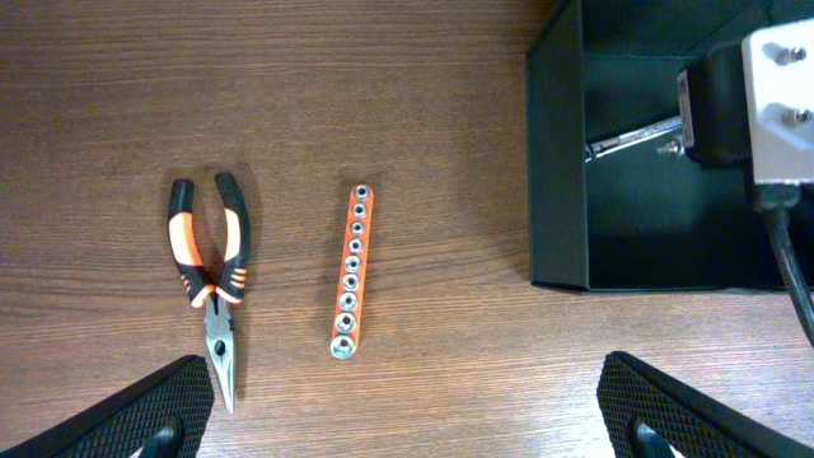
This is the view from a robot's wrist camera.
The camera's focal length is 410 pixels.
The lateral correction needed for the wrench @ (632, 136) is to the right.
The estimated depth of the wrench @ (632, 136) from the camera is 31.0 centimeters.
